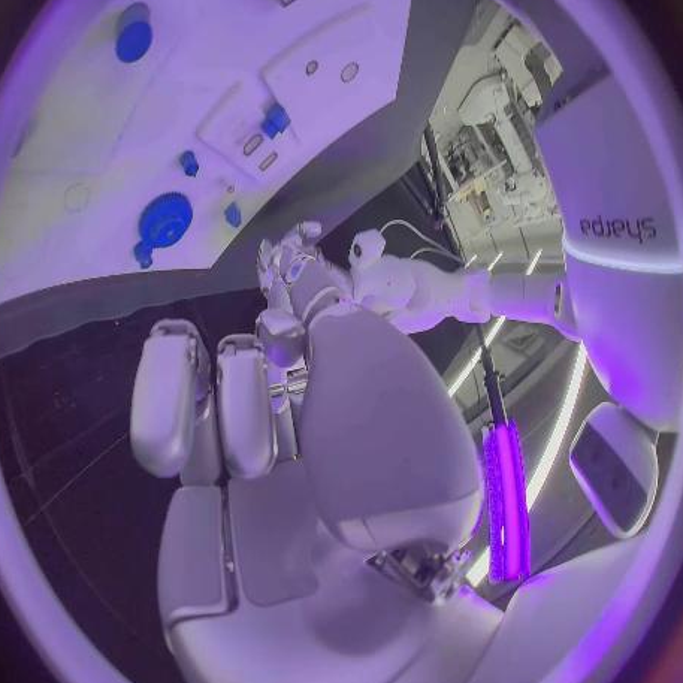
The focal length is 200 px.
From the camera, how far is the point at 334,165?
12.30 inches

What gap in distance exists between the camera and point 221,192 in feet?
0.643

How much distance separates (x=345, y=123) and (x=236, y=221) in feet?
0.632

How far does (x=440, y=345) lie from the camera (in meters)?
1.384

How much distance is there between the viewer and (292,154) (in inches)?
8.64

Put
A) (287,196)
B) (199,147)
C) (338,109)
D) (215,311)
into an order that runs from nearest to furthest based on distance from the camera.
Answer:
(199,147)
(338,109)
(287,196)
(215,311)

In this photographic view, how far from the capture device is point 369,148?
324mm

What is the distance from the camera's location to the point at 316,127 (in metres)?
0.198

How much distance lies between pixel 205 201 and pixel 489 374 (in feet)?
2.714

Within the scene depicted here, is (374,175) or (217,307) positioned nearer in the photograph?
(374,175)

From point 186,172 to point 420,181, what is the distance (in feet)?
2.659

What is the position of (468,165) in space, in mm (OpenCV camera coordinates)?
(1998, -2158, 2294)

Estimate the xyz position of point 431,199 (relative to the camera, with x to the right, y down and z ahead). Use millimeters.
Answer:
(353, -438, 664)

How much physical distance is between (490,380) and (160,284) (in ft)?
2.950

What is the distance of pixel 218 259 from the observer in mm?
325

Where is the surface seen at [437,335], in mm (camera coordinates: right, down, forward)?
(691, -32, 1364)

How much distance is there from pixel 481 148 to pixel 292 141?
3495mm

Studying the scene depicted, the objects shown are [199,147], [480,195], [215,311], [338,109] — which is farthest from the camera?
[480,195]

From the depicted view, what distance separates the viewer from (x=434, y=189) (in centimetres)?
63.6

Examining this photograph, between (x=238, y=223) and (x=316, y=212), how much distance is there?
0.272 metres

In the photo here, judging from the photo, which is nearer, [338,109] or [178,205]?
[178,205]

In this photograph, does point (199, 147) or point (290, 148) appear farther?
point (290, 148)

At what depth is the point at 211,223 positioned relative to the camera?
0.753 ft
